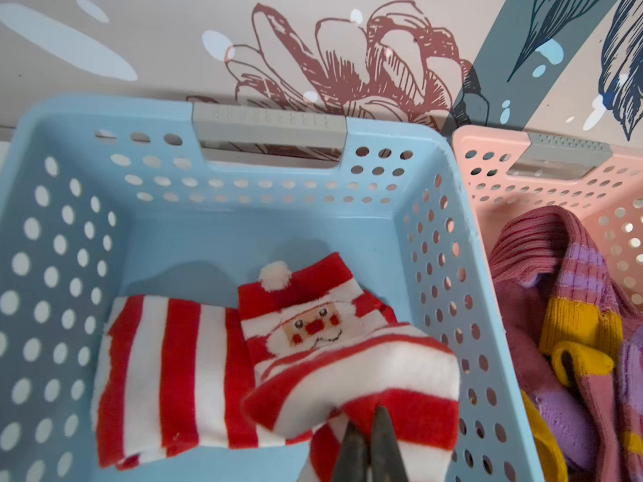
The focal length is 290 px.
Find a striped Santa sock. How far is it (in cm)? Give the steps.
Location: (405, 378)
Endpoints: (255, 389), (458, 386)
Apparent span = sqrt((458 - 255)^2 + (389 - 386)^2) = 203 px
Actual span ≈ 6.8 cm
Distance from the camera = focal length * actual span / apparent span = 290 * 6.8 / 203 = 9.7 cm
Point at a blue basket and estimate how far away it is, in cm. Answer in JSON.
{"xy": [114, 214], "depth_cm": 17.9}
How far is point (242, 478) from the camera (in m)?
0.16
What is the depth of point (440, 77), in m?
0.24
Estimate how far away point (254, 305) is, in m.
0.18
